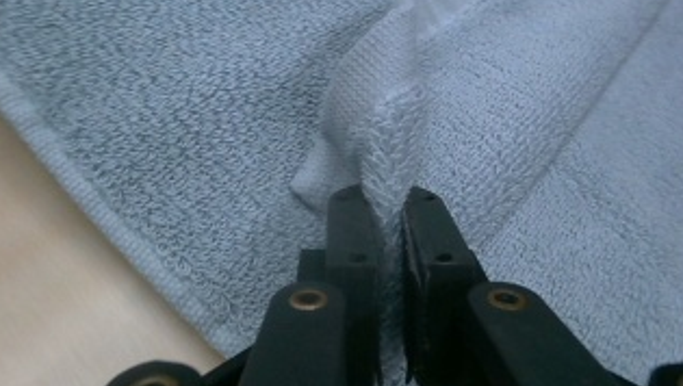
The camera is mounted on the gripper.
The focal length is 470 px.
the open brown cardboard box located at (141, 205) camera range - not in view
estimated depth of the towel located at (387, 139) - 10 centimeters
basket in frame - no
